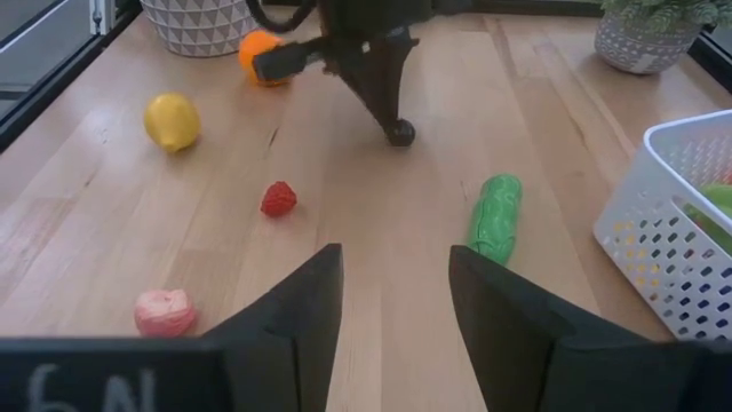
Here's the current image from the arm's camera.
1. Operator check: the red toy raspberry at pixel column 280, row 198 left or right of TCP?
Left, no doubt.
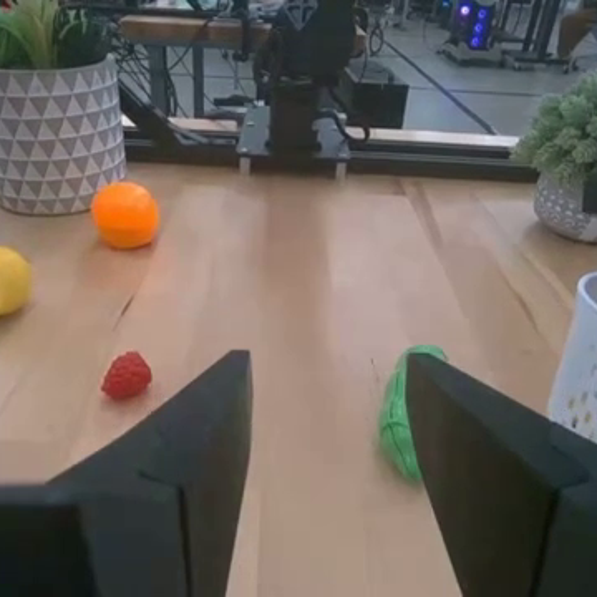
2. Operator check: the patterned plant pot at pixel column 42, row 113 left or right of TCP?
Left, no doubt.
